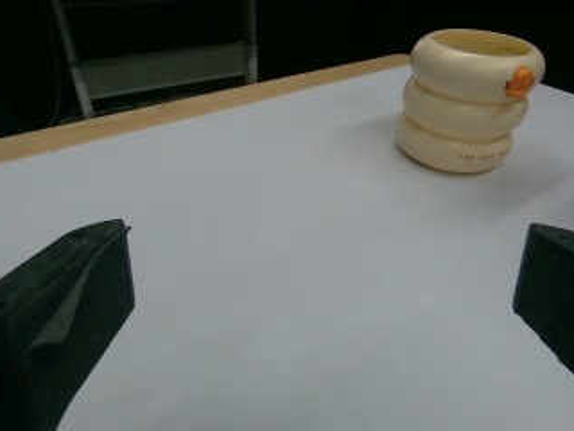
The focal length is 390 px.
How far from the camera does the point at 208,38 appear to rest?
1.64 m

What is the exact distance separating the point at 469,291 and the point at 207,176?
0.21m

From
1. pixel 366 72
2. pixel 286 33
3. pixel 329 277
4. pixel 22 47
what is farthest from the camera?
pixel 286 33

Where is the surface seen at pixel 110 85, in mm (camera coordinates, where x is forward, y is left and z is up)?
(1540, 708, 521)

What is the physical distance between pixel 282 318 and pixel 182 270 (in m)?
0.07

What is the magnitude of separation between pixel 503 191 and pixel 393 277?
15.1 centimetres

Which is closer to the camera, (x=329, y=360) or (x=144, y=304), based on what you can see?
(x=329, y=360)

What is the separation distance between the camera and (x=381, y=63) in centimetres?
64.6

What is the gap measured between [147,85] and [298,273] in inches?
63.34

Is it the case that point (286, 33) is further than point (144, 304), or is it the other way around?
point (286, 33)

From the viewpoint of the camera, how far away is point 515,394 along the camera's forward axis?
0.19 metres

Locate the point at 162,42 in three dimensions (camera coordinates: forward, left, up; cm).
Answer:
(156.2, 50.6, 70.3)

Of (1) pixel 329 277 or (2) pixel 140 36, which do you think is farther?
(2) pixel 140 36

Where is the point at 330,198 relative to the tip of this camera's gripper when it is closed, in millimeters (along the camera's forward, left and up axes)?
(196, -25, 20)

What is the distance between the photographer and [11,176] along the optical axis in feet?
1.03

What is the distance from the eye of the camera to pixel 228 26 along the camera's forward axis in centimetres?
165.0

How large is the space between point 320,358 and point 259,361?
0.102 feet

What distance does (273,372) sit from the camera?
19.0 centimetres

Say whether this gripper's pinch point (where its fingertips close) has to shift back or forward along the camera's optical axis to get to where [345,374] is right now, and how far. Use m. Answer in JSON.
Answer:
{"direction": "forward", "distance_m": 0.078}

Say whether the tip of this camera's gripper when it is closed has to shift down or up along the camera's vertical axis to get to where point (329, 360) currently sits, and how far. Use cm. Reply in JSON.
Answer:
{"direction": "down", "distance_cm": 6.7}

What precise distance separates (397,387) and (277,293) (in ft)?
0.27

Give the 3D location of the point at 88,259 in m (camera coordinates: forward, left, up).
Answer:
(0.071, 0.036, -0.008)

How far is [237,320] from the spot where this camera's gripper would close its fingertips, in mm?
119

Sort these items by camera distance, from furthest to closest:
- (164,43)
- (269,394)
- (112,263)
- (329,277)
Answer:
(164,43), (329,277), (269,394), (112,263)

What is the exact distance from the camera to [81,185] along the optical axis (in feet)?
1.01

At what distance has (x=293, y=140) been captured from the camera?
38.1cm

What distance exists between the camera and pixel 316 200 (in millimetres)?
305
